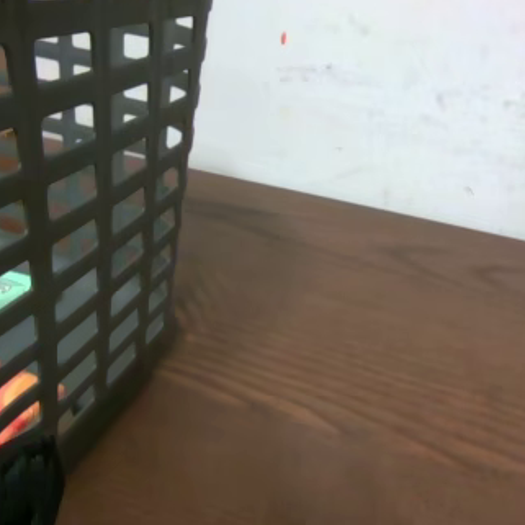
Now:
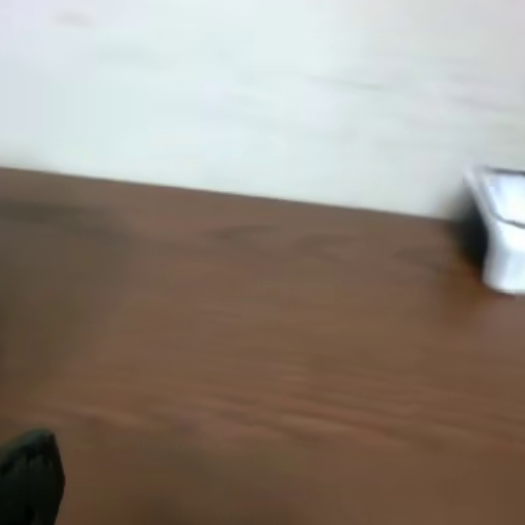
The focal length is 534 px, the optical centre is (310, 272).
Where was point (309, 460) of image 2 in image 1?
[478, 491]
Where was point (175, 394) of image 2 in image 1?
[343, 397]
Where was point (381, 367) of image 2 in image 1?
out of view
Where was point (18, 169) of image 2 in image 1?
[214, 174]
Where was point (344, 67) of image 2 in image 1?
out of view
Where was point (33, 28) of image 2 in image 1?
[248, 48]
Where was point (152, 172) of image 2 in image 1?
[333, 187]
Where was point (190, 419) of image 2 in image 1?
[356, 424]
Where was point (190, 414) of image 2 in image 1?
[356, 419]
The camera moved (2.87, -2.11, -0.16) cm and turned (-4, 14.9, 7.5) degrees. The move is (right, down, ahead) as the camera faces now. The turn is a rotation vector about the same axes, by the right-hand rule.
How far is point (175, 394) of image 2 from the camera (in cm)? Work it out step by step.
Same point in image 1: (343, 397)
Lens distortion: small
With the camera's turn undone = (343, 397) rotated by (4, -14.9, -7.5) degrees = (217, 363)
Disparity in x = 217 - 175 = 42 px
Pixels from centre = 217 - 310 = -93 px
Depth = (focal length * move right - pixels from centre * move ahead) / disparity = (534 * 2.87 - (-93) * (-0.16)) / 42 = (1532.58 - 14.88) / 42 = 1517.7 / 42 = 36.1 cm
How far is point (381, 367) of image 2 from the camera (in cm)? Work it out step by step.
Same point in image 1: out of view, so can't triangulate
Depth by eye: about 41.0 cm
